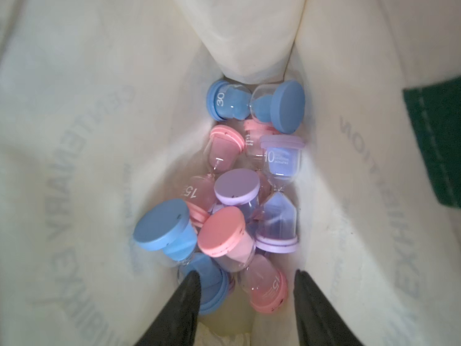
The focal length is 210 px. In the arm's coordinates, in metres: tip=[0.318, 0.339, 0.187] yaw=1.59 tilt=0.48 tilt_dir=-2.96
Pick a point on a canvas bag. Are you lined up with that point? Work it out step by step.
Canvas bag: pixel (61, 136)
Where the gripper would land: (264, 221)
Gap right in the picture ≈ -0.088 m
Gap up in the picture ≈ 0.062 m
Picture right, in the arm's axes = (cos(yaw), sin(yaw)) = (cos(1.59), sin(1.59)) = (-0.019, 1.000)
Picture up, in the arm's axes = (-sin(yaw), cos(yaw)) = (-1.000, -0.019)
Move = gap right × picture right + gap up × picture up = -0.088 × (-0.019, 1.000) + 0.062 × (-1.000, -0.019) = (-0.060, -0.089) m
Target = tip + move = (0.318, 0.339) + (-0.060, -0.089) = (0.258, 0.250) m
Distance to move = √((-0.060)² + (-0.089)²) = 0.107 m
Lined up (within 0.02 m)? 0.107 ≥ 0.02, so no
